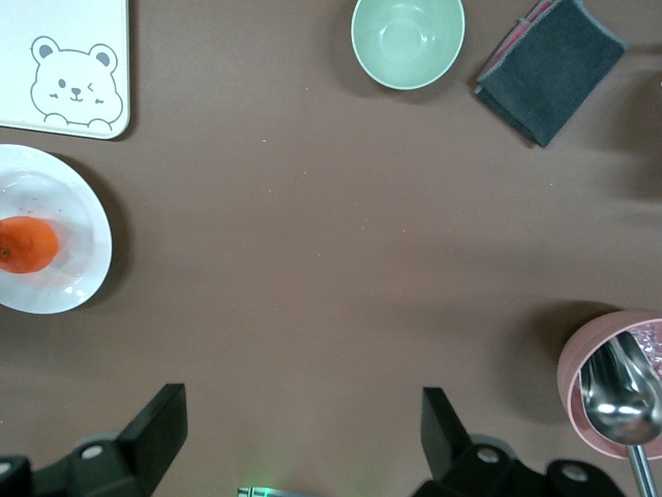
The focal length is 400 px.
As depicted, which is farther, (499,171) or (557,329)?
(557,329)

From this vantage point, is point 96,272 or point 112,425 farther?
point 112,425

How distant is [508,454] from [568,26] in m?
0.52

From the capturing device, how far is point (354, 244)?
539 millimetres

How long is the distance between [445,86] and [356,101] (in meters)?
0.11

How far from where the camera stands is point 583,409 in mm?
512

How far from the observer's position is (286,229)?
1.760ft

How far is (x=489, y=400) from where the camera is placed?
596 mm

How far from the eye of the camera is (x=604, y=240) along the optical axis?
0.53 m

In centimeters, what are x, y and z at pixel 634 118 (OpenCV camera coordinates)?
(36.9, -16.1, 48.6)

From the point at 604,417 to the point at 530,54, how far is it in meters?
0.47

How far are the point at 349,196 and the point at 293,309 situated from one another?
0.18 m

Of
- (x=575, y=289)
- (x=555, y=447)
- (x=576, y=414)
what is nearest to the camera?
(x=576, y=414)

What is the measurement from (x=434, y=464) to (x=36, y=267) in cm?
57.2

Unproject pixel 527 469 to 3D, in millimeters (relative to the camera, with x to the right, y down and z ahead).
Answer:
(53, 60, 109)

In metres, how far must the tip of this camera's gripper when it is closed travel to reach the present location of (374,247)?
0.39

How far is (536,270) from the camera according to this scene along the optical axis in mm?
541

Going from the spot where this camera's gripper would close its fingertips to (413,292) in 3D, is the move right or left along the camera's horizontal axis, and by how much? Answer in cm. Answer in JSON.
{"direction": "right", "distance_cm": 12.1}

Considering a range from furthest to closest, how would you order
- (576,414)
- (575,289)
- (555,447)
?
1. (555,447)
2. (575,289)
3. (576,414)

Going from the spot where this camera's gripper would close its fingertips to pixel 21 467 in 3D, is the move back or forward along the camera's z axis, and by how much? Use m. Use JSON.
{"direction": "back", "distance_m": 0.061}

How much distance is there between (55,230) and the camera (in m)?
0.54

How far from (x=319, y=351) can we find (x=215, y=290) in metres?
0.17

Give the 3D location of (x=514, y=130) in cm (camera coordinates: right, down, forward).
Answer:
(22.5, -14.8, 49.5)

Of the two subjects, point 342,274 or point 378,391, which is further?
point 378,391

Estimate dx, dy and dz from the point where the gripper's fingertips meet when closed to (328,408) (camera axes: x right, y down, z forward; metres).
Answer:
(0.003, 0.181, 0.445)

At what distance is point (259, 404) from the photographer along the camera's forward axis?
2.005ft

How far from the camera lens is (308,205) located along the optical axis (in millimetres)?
527
